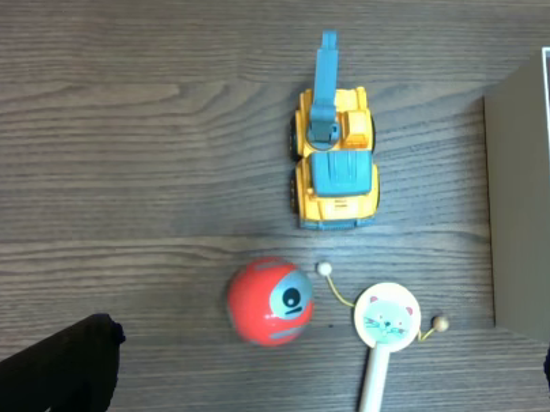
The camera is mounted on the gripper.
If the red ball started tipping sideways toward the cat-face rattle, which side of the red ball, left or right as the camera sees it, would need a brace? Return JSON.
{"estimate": "right"}
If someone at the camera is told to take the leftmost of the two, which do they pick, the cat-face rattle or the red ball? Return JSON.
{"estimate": "the red ball"}
